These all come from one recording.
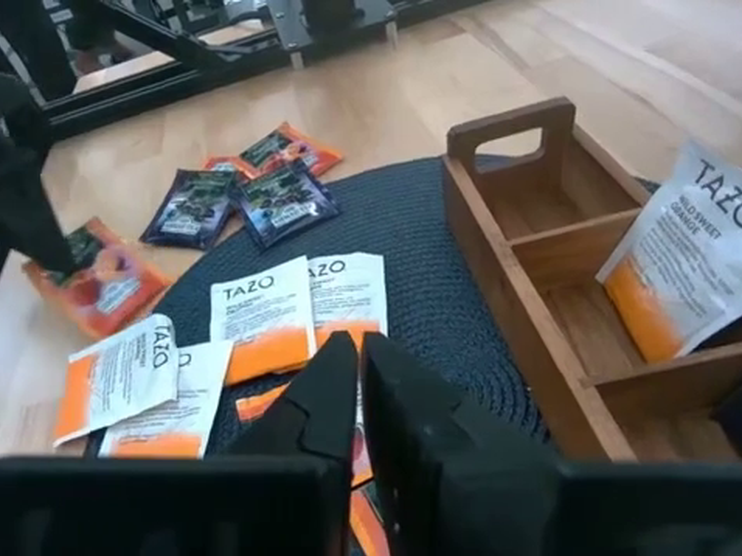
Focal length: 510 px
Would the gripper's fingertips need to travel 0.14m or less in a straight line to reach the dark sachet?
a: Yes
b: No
b: No
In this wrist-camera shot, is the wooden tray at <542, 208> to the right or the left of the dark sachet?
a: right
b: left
a: right
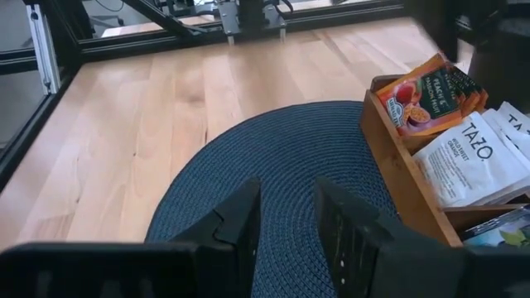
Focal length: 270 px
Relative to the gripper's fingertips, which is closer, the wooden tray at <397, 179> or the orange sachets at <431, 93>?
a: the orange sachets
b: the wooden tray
b: the wooden tray
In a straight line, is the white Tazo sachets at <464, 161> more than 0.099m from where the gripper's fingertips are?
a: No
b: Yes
b: Yes
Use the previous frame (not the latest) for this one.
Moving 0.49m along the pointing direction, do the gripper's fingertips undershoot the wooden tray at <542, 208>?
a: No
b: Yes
a: No
